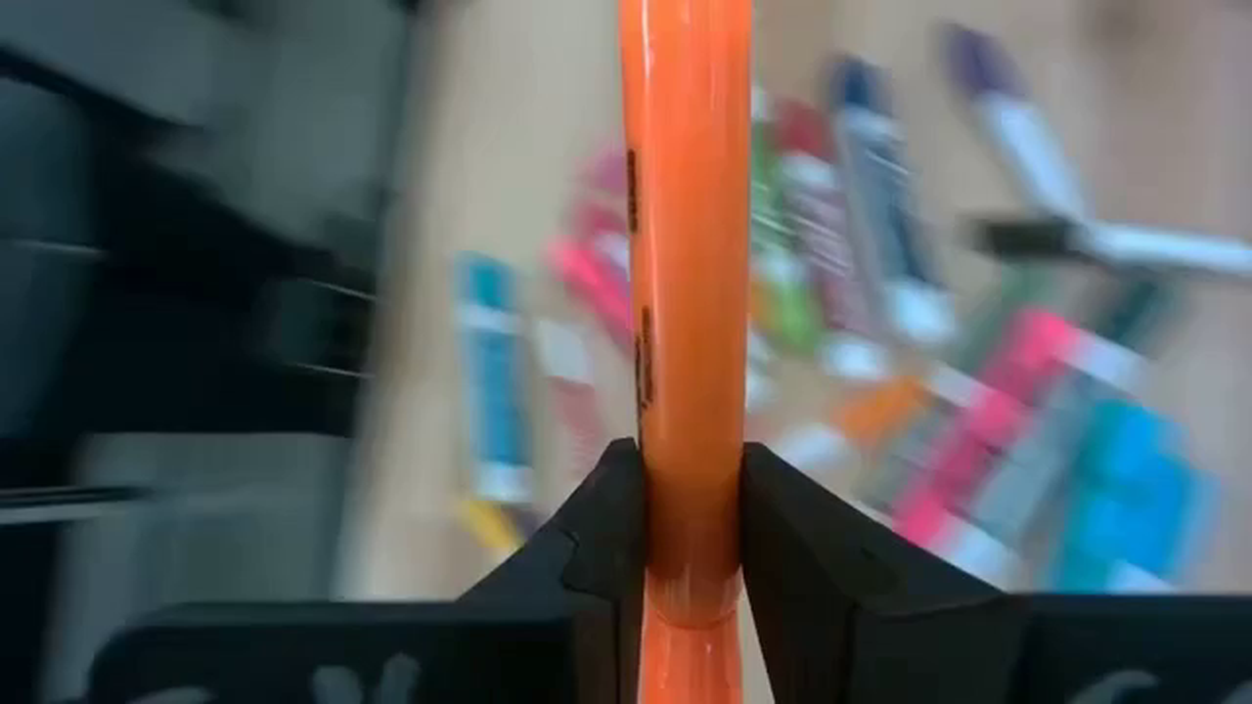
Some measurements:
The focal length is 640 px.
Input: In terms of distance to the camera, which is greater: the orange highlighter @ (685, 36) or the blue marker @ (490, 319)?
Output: the blue marker
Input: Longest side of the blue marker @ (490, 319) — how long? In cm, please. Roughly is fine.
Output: 12 centimetres
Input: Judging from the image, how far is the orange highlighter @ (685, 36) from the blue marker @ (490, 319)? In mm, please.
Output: 256 millimetres
